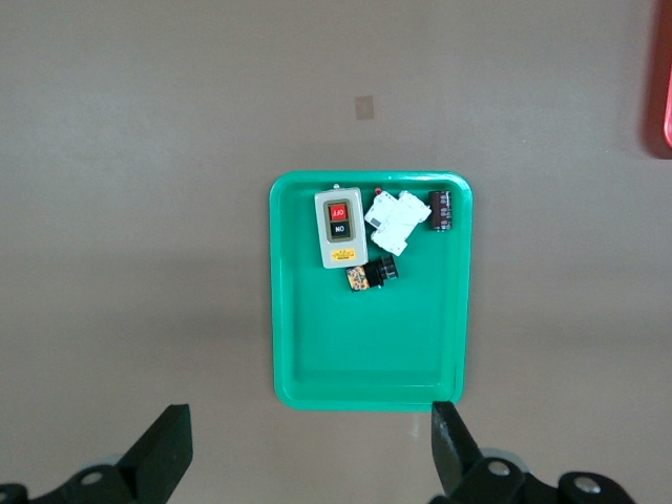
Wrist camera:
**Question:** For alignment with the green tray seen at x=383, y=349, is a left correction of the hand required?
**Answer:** no

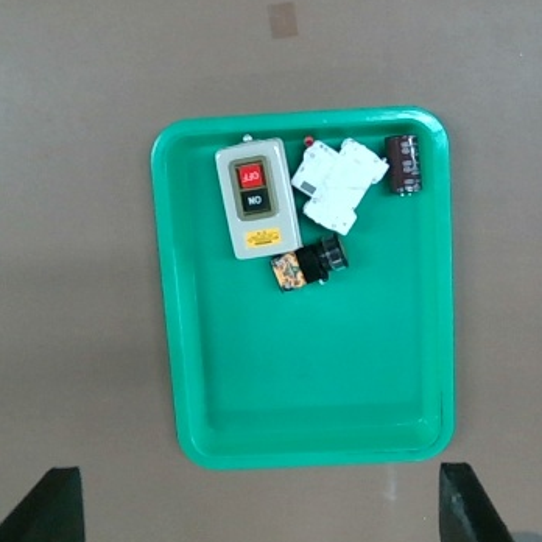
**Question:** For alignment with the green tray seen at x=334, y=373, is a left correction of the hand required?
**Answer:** no

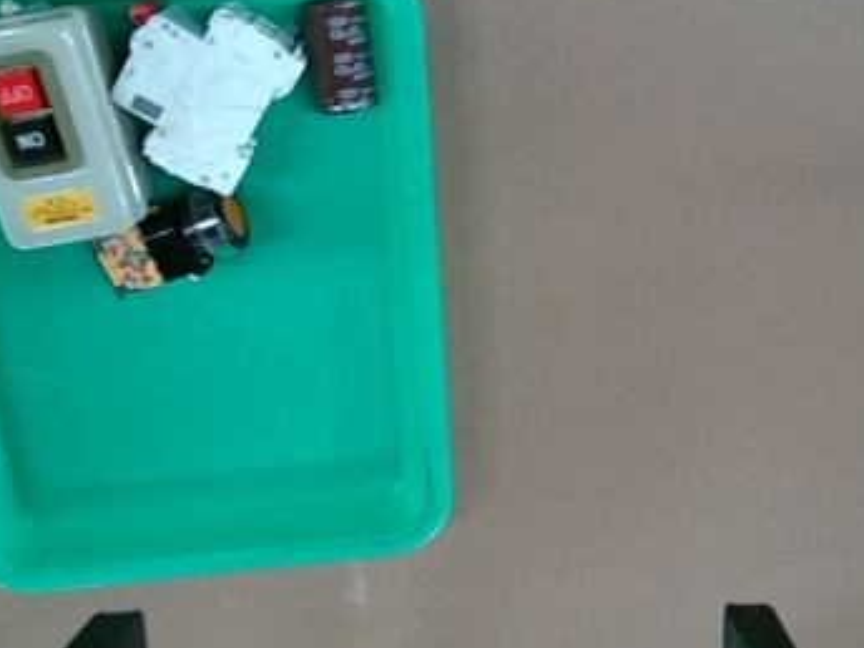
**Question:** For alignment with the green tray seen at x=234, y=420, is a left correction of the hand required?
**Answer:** yes

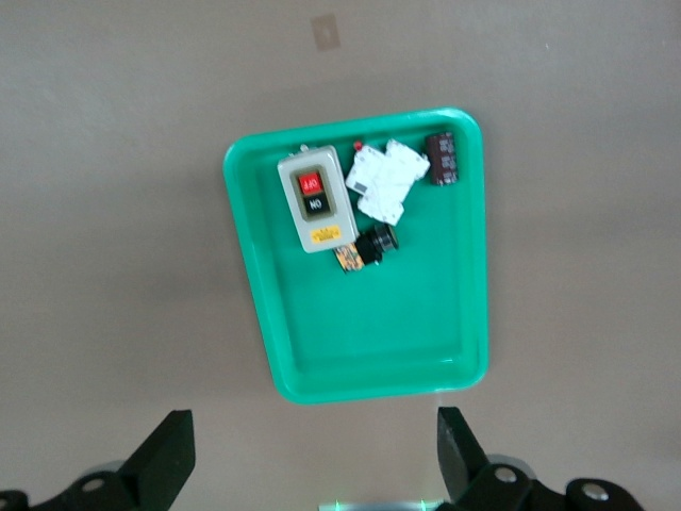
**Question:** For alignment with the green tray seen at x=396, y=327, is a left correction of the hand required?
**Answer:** no

